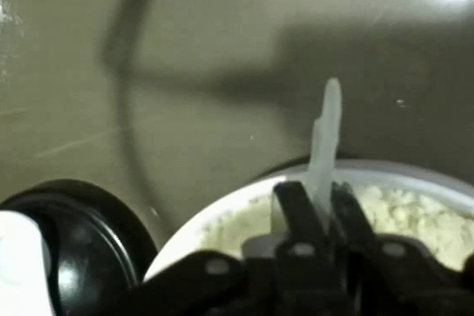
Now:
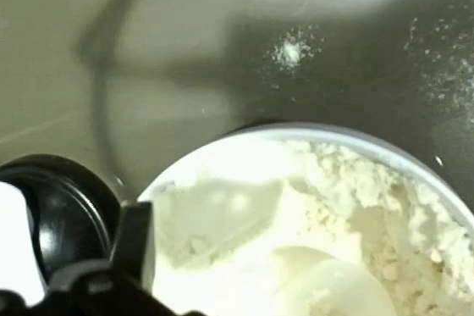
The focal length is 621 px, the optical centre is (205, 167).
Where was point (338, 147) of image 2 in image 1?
[417, 197]
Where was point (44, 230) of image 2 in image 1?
[63, 269]
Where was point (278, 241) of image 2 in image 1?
hidden
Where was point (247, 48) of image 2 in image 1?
[307, 64]
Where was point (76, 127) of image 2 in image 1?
[106, 149]
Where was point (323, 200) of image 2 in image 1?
hidden
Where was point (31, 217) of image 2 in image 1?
[48, 253]
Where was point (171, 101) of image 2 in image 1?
[214, 124]
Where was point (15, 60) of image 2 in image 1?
[43, 72]
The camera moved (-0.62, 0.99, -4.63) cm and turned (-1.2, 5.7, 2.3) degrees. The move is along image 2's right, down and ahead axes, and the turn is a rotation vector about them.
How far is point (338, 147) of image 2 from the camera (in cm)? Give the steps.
Same point in image 1: (417, 197)
Lens distortion: small
Corrected for the turn = (417, 197) rotated by (1.2, -5.7, -2.3) degrees = (351, 176)
Disparity in y = 176 - 147 = 29 px
Pixels from centre = 176 - 167 = 9 px
Depth = (focal length * move down - pixels from centre * move ahead) / disparity = (621 * 0.99 - 9 * (-4.63)) / 29 = (614.79 - (-41.67)) / 29 = 656.46 / 29 = 22.6 cm
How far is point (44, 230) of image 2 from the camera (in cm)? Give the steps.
Same point in image 1: (63, 269)
Lens distortion: small
Corrected for the turn = (63, 269) rotated by (1.2, -5.7, -2.3) degrees = (1, 265)
Disparity in x = 1 - 44 = -43 px
Pixels from centre = 1 - 205 = -204 px
Depth = (focal length * move right - pixels from centre * move ahead) / disparity = (621 * (-0.62) - (-204) * (-4.63)) / (-43) = (-385.02 - 944.52) / (-43) = -1329.54 / (-43) = 30.9 cm
